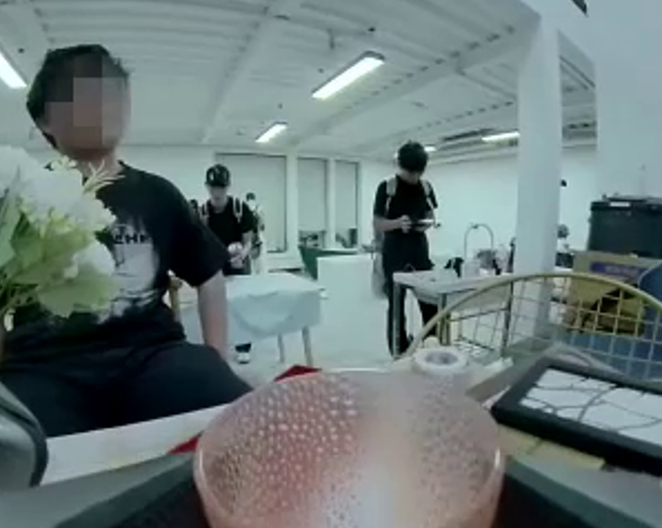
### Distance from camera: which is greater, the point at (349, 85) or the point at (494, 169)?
The point at (494, 169)

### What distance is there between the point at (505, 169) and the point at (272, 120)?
Around 3.67 metres

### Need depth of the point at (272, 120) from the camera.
Around 4.88 metres

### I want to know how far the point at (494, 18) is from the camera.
Around 2.24 metres

